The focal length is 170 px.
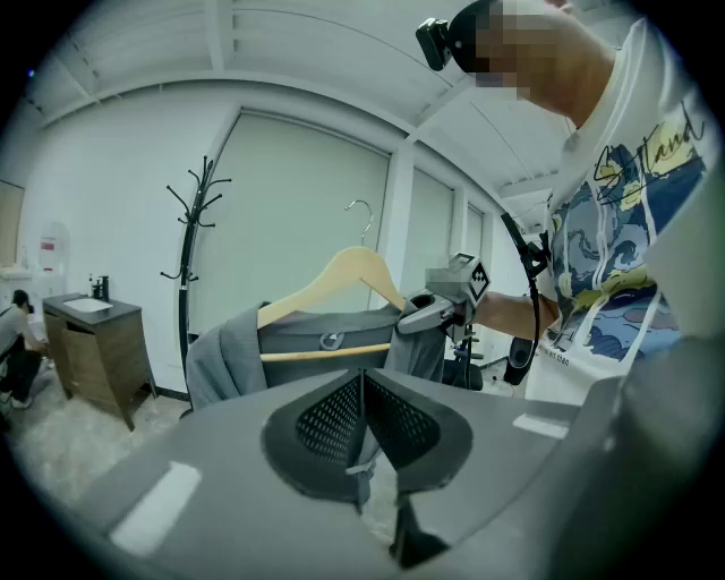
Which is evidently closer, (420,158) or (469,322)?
(469,322)

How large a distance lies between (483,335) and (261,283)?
3016 millimetres

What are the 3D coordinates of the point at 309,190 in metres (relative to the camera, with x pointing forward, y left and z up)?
(1.246, 0.433, 0.792)

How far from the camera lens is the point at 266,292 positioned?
120.5 centimetres

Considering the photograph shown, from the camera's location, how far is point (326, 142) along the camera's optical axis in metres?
1.235

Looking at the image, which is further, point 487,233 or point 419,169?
point 487,233

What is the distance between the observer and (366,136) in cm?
129.4

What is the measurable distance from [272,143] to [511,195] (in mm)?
2819

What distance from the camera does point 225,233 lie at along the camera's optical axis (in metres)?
1.039

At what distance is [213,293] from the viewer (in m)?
1.046

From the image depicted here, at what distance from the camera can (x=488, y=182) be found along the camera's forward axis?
1767 millimetres

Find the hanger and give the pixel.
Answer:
[330, 284]

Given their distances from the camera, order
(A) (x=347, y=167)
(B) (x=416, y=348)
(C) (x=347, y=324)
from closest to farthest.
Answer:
(C) (x=347, y=324), (B) (x=416, y=348), (A) (x=347, y=167)

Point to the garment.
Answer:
[307,337]

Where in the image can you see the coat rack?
(189, 244)

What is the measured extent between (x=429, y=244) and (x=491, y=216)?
136.9 centimetres

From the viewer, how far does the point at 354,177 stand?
4.529ft

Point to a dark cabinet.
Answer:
(96, 346)

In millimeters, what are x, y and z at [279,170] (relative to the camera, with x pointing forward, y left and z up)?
(1123, 668, 940)

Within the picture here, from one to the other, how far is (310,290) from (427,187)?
81.10 inches

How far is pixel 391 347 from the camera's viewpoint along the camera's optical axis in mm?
276
